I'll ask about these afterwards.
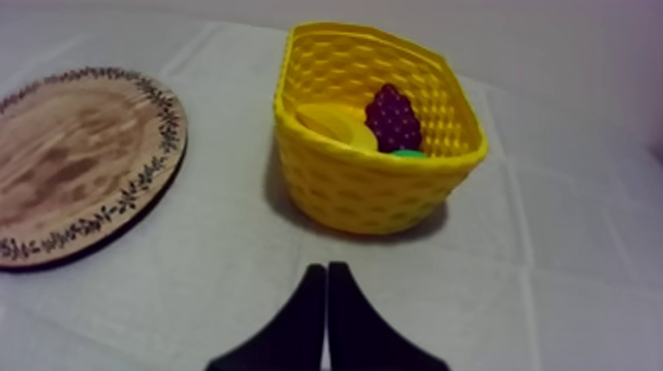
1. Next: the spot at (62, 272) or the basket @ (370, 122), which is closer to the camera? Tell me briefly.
The spot at (62, 272), it seems.
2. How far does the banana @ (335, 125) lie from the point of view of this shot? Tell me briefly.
Approximately 43.5cm.
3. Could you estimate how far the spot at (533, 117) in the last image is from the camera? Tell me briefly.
That's 56.6cm.
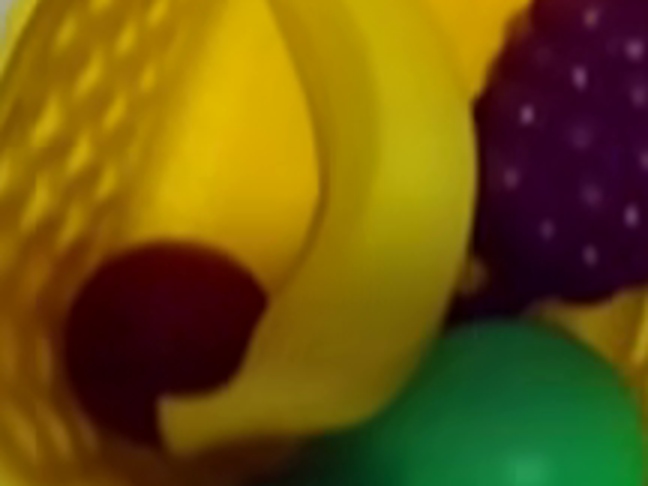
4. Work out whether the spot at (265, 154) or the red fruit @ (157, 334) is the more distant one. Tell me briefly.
The spot at (265, 154) is further away.
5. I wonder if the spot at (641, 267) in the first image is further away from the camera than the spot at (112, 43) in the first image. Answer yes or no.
no
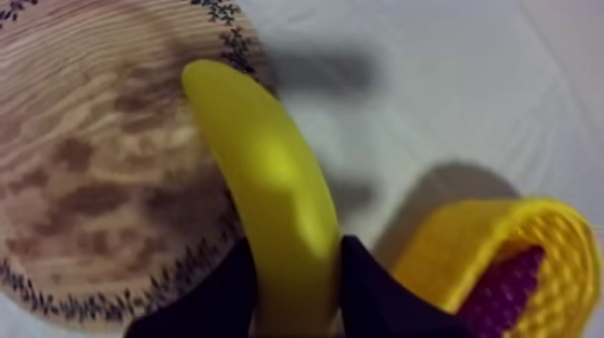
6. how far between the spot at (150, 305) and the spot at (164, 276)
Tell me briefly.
2.6cm or so.
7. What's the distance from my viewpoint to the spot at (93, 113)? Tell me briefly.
It's roughly 21.3cm from the lens.
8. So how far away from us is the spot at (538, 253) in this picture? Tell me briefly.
That's 24.6cm.
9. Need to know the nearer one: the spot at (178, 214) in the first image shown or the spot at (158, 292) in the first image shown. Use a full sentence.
The spot at (158, 292) in the first image shown is nearer.
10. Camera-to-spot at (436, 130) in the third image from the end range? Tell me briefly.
That's 39.4cm.
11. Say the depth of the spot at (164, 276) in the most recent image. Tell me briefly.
Looks like 22.2cm.
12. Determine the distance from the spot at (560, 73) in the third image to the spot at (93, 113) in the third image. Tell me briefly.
Roughly 43.4cm.
